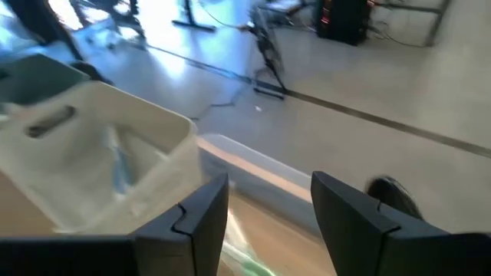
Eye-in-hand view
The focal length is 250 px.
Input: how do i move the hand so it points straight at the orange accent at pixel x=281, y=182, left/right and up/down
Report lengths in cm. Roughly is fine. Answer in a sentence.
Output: The offset is 2 cm to the right and 6 cm down.
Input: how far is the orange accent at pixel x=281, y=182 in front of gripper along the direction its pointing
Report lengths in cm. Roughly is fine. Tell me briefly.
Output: 10 cm more.
